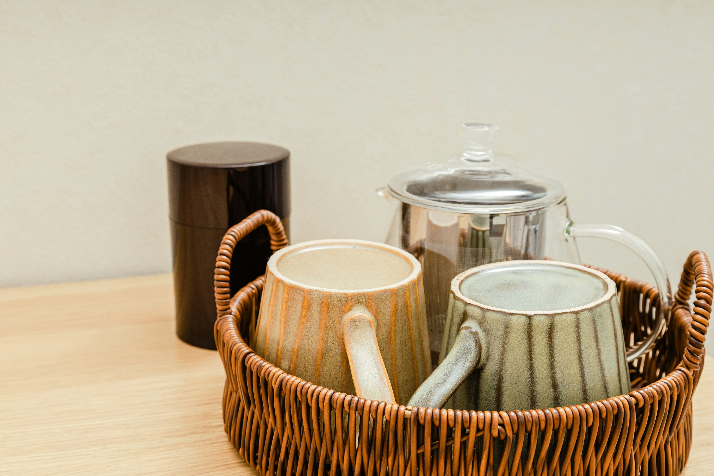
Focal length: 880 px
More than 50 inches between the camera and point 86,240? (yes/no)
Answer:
No.
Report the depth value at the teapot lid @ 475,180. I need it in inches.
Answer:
Approximately 19.6 inches.
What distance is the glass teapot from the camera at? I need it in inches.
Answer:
Approximately 19.1 inches.
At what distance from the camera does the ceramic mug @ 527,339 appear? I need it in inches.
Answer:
Approximately 15.8 inches.
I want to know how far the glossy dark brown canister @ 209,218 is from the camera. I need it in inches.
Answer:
Approximately 21.6 inches.
